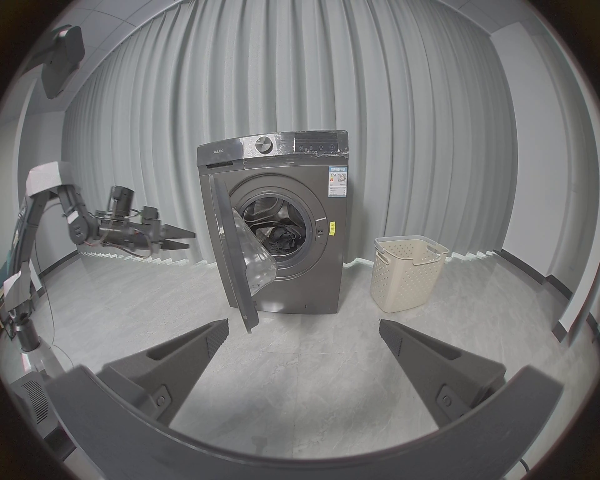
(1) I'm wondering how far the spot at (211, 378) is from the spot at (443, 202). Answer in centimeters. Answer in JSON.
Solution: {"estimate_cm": 183.4}
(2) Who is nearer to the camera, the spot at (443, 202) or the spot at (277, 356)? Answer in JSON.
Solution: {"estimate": "spot at (277, 356)"}
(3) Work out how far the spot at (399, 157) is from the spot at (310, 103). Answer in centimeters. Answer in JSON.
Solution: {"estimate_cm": 70.9}
